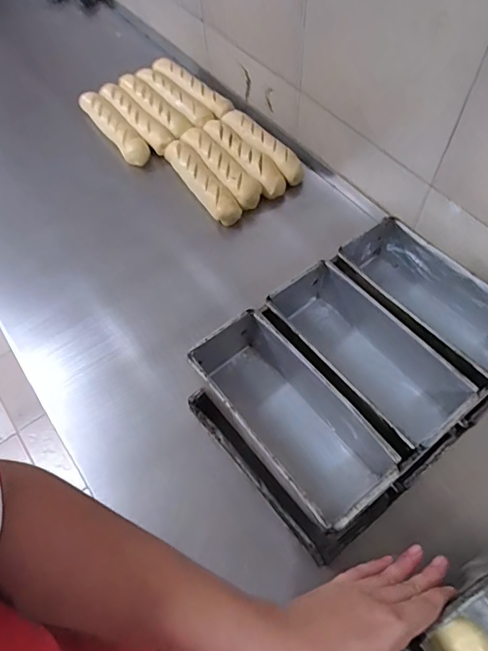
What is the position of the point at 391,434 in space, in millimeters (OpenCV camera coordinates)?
(151, 111, 472)

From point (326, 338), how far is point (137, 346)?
0.28 m

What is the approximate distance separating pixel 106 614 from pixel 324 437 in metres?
0.30

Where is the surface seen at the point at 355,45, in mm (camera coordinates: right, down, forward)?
(163, -410, 678)

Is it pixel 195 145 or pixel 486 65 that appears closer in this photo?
pixel 486 65

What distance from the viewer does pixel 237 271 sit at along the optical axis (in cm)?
75.5

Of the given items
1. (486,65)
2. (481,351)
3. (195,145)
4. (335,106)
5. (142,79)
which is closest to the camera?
(486,65)

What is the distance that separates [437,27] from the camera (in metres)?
0.55

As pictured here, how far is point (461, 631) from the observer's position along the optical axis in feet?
1.27

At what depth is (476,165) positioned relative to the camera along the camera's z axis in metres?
0.59

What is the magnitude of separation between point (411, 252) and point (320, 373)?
0.23 meters

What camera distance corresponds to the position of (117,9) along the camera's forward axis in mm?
1152

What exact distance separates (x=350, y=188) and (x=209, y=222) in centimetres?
26.6

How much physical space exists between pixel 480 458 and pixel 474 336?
16.6cm

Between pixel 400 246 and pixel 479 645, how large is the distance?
0.45 metres

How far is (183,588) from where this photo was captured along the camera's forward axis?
315 millimetres

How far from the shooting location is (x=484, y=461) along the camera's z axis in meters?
0.62

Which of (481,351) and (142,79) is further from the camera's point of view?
(142,79)

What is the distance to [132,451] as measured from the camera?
2.105ft

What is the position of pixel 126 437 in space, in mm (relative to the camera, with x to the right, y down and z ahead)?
(-163, 155, 644)

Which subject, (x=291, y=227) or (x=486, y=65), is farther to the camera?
(x=291, y=227)

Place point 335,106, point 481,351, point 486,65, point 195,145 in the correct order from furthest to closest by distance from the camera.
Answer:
point 195,145 > point 335,106 > point 481,351 > point 486,65

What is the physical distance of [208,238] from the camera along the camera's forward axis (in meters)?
0.79
